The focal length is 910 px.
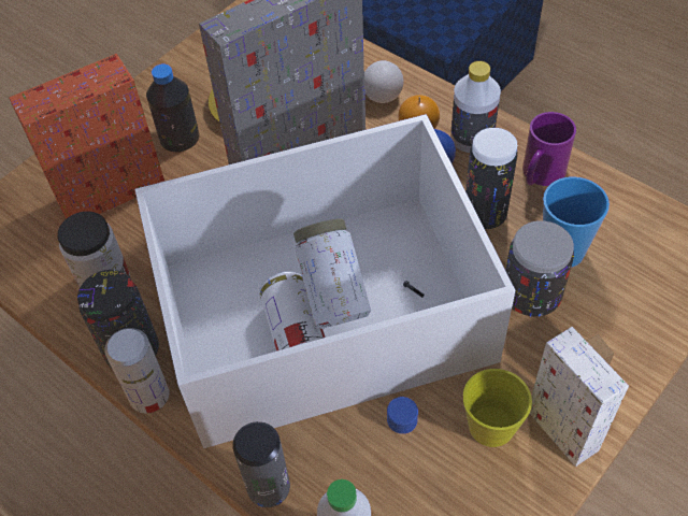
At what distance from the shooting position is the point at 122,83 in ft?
4.000

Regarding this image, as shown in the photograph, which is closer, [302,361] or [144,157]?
[302,361]

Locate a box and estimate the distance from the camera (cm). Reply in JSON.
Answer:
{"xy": [90, 137], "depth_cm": 125.4}

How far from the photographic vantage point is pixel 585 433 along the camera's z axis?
1.042 meters

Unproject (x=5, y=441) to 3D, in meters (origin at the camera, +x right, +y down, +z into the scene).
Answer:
(-0.745, 0.404, 1.980)

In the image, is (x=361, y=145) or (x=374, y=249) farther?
(x=374, y=249)

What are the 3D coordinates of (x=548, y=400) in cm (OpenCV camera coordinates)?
(24.3, 16.9, 108.4)

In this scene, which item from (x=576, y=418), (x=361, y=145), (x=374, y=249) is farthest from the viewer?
(x=374, y=249)

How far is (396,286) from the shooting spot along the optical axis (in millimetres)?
1270

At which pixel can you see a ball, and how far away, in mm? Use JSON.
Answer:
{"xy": [383, 82], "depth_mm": 1431}

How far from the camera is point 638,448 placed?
6.292 ft

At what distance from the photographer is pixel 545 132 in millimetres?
1364

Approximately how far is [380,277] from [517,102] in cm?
138.5

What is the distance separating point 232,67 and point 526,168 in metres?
0.475

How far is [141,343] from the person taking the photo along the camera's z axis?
1.079 m

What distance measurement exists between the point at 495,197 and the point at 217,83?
0.409 meters

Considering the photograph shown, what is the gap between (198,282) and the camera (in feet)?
4.223

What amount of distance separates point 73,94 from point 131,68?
4.971 ft

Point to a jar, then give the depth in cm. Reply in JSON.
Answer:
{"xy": [491, 175], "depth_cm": 122.3}

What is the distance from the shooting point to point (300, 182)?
1.248 metres

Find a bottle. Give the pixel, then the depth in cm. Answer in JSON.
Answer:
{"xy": [172, 110], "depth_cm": 136.5}
